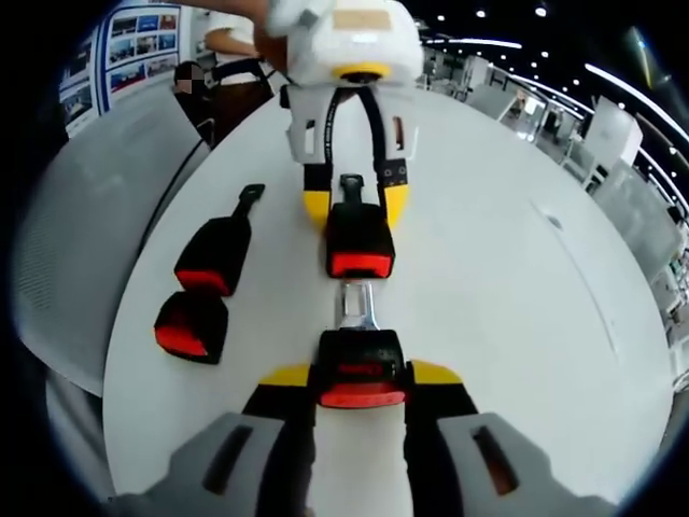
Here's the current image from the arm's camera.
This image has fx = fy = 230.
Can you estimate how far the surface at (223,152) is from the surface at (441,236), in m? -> Around 0.388 m.
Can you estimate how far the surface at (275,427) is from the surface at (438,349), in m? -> Around 0.127 m.
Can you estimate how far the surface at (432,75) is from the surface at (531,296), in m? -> Around 5.836 m.
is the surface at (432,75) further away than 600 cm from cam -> No
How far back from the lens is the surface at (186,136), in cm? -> It's 28.2 cm away.
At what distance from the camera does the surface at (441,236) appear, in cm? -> Depth: 22.2 cm.
